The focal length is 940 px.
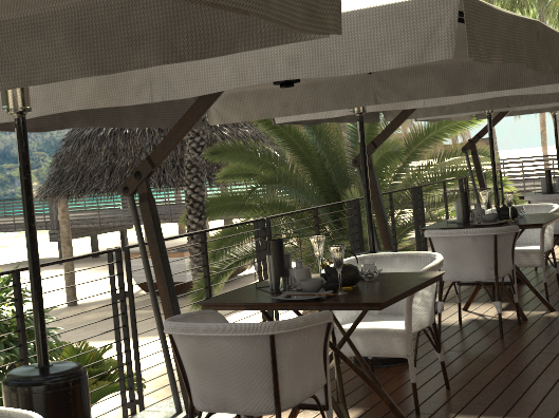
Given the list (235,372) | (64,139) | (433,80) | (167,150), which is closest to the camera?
(235,372)

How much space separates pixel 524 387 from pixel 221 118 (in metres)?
2.47

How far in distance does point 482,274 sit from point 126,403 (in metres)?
2.89

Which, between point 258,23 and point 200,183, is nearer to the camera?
point 258,23

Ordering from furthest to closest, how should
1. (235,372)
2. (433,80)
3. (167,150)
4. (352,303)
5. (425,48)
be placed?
(433,80) → (167,150) → (352,303) → (235,372) → (425,48)

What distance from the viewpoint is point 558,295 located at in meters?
8.42

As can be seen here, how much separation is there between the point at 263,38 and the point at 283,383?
1846mm

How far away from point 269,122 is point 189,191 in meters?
1.76

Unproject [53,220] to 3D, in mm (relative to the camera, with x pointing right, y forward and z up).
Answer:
(-9362, 38178, -471)

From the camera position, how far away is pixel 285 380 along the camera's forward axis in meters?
3.72

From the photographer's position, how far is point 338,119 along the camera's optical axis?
27.1 ft

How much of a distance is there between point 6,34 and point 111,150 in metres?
20.7

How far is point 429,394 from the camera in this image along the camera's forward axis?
213 inches

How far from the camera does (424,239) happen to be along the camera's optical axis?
32.4 ft

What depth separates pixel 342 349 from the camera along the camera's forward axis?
17.0 ft

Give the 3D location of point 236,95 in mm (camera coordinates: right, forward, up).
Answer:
(-283, 6094, 741)

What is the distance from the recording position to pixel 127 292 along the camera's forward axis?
5226 mm

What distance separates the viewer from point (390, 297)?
13.7ft

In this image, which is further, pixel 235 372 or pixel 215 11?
pixel 235 372

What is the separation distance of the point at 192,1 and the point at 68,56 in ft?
3.45

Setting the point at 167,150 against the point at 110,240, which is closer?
the point at 167,150

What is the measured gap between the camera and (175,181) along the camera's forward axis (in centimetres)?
2255

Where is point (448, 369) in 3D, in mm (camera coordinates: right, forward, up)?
(1035, 5967, -993)
